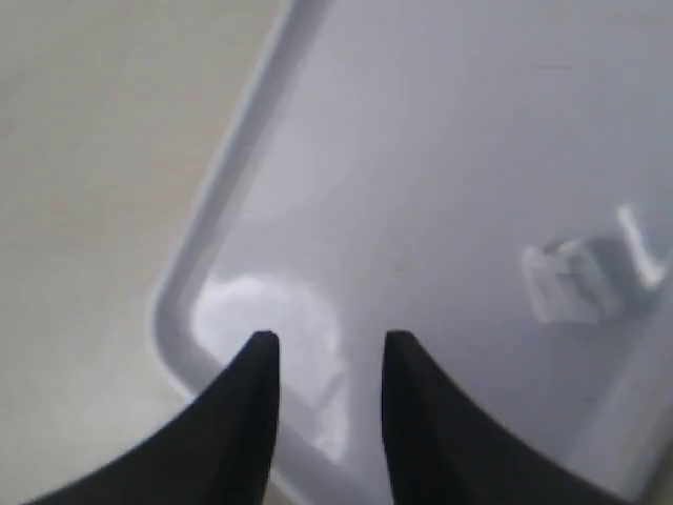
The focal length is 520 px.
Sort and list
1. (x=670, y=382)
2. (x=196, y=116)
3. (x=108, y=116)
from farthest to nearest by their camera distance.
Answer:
(x=108, y=116) → (x=196, y=116) → (x=670, y=382)

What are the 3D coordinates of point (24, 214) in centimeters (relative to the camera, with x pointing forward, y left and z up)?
(31.1, 18.4, 1.0)

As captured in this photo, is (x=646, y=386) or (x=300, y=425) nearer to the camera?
(x=646, y=386)

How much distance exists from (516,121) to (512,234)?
0.040 m

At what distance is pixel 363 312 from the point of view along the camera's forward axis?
7.93 inches

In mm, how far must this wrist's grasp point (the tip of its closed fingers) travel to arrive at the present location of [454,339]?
77

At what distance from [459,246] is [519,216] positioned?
23mm

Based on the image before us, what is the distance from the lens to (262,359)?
0.100 meters

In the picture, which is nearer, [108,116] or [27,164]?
[108,116]

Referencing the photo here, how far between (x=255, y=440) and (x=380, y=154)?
139 millimetres

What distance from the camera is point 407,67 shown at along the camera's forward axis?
0.205 meters

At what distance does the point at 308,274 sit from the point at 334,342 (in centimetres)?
3.0

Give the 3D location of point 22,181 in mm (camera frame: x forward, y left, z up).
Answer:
(316, 189, 30)

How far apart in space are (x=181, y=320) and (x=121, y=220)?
0.225 ft

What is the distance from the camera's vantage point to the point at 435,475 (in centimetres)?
7.1

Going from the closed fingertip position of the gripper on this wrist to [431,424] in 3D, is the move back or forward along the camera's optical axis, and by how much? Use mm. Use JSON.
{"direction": "back", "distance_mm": 41}

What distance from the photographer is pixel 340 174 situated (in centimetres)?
21.3

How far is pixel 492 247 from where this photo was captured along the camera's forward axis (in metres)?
0.182

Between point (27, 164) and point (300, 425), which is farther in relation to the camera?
point (27, 164)

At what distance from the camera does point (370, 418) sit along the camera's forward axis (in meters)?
0.196

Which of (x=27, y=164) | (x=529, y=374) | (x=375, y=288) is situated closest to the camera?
(x=529, y=374)

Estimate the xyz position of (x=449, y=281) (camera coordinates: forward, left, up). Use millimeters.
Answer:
(187, -42, -18)

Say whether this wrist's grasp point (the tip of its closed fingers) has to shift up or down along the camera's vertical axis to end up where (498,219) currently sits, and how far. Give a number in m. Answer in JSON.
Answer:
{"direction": "up", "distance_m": 0.036}

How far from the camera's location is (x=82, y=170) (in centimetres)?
29.2

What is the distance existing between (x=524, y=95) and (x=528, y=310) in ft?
0.245

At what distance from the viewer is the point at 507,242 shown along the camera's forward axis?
180 millimetres

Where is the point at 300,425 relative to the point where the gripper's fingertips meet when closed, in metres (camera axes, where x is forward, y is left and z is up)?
(0.089, 0.013, -0.047)
